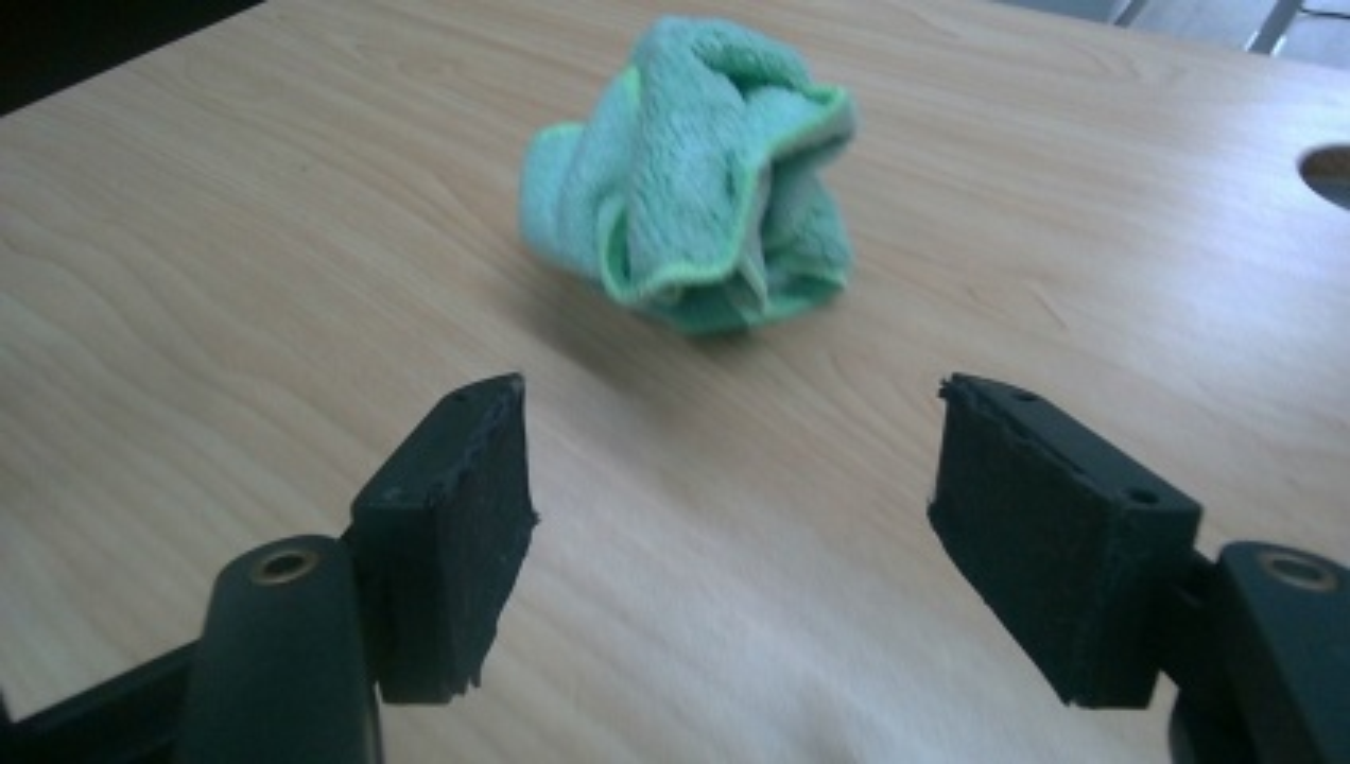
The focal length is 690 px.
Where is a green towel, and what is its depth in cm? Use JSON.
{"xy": [676, 205], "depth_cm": 17.9}
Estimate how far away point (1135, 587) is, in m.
0.070
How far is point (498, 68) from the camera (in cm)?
34.8
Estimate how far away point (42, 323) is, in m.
0.249
